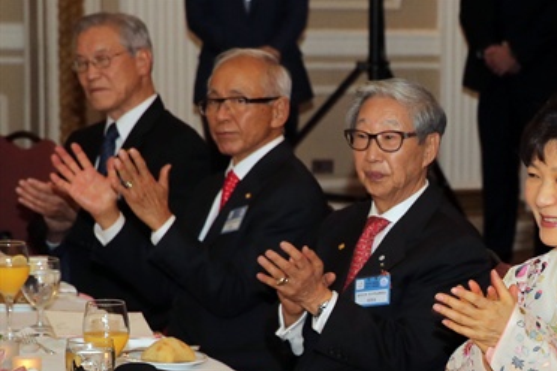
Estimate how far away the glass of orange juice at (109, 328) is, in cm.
432.6
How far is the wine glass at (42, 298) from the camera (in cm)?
503.7
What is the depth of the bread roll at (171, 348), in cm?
461.3
